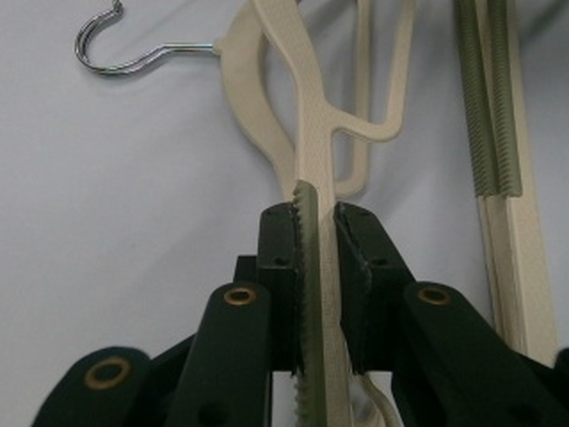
Input: What distance is the point at [383, 178] from the camera at, in inches?
Output: 6.5 inches
Input: Distance, the point at [370, 187] to the point at [89, 32], in inches?
Output: 6.9 inches
Input: Which is farther from the spot the photo was taken from, the point at [370, 187] or the point at [157, 80]?
Output: the point at [157, 80]
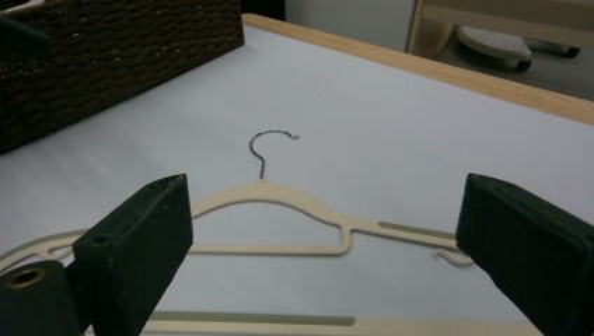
Input: What distance is the point at [264, 261] from the camera at, in inches?
Output: 8.8 inches
Input: Distance, the point at [570, 30] to the point at [381, 248], in inches?
Output: 51.9 inches
Input: Which is farther from the spot the photo was taken from, the point at [381, 248] or the point at [570, 30]?
Output: the point at [570, 30]
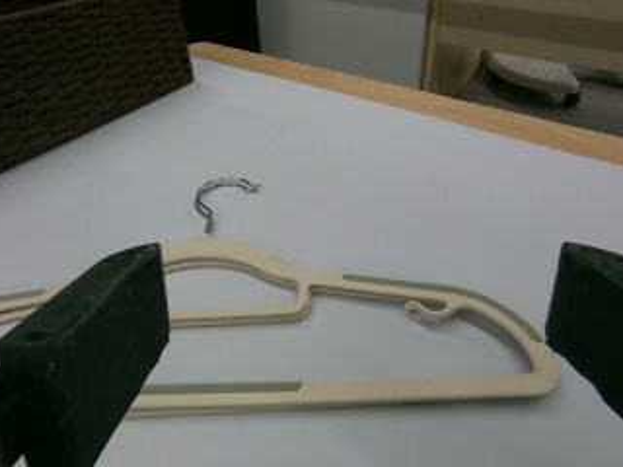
Input: What distance is the point at [622, 71] from the camera at, in inches?
Output: 45.6 inches
Input: Distance, the point at [598, 292] to the point at [182, 131], in inches?
Output: 17.3 inches
Input: Which is farther from the spot the photo was taken from, the point at [18, 109] or the point at [341, 226]?
Output: the point at [18, 109]
